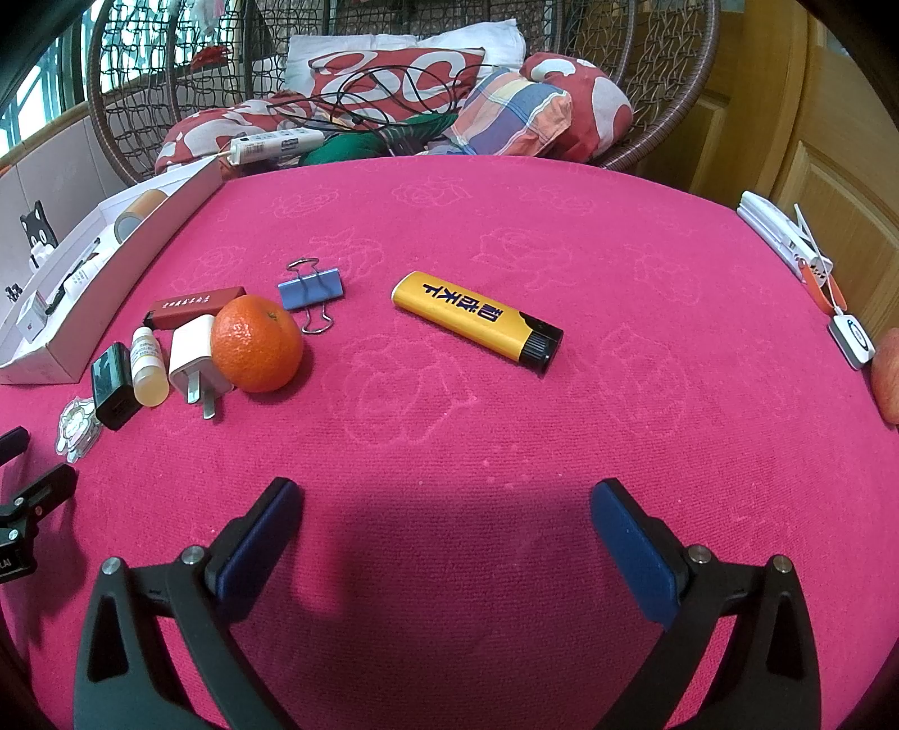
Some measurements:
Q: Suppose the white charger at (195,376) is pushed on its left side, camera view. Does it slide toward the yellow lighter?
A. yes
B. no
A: A
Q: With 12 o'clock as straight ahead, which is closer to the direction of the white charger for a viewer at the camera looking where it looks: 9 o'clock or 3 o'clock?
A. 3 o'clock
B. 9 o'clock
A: B
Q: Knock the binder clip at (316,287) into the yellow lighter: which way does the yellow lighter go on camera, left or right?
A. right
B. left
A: A
